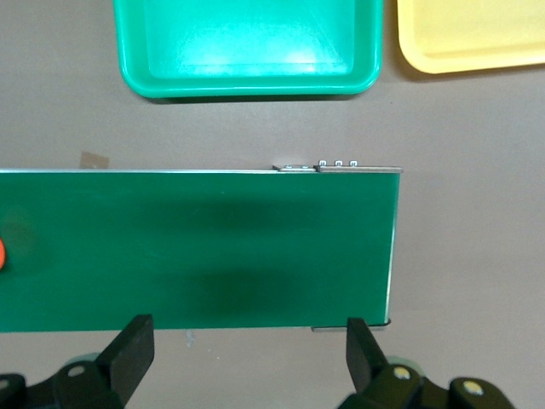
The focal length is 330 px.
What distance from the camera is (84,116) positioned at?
340 mm

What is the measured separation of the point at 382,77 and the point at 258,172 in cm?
17.6

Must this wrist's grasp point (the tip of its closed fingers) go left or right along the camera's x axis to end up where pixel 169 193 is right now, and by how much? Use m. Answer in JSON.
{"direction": "left", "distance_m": 0.082}

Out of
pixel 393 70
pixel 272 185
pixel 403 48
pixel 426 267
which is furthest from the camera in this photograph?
pixel 426 267

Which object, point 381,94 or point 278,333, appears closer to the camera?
point 381,94

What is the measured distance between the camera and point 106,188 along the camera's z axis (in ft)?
0.937

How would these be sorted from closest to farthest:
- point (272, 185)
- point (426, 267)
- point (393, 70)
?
1. point (272, 185)
2. point (393, 70)
3. point (426, 267)

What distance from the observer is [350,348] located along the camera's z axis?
0.461 ft

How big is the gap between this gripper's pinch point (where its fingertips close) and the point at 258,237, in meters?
0.140

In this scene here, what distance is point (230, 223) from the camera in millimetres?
297

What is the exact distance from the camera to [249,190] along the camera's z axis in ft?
0.959

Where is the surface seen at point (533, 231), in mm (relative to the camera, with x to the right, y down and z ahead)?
(308, 30, 388)

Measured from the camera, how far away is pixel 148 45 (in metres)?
0.329

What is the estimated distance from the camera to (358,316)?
0.321 meters

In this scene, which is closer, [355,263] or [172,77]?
[355,263]

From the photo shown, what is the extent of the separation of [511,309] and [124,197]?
0.462m

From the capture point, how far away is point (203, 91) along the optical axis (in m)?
0.319

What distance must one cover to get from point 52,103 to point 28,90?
25mm

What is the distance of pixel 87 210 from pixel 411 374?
0.928ft

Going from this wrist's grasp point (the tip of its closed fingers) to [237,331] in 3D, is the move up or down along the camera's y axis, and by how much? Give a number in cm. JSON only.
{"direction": "down", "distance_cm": 9.0}

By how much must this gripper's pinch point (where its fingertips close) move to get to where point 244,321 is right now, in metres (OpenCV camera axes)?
(-0.018, 0.050, 0.149)

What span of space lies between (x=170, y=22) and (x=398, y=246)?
344 mm

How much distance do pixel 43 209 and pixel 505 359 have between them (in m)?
0.550

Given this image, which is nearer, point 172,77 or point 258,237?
point 258,237

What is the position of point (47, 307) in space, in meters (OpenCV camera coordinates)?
(-0.210, 0.094, 0.301)

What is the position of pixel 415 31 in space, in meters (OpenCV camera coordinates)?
(0.146, -0.180, 0.338)

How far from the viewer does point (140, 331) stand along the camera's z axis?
13.5cm
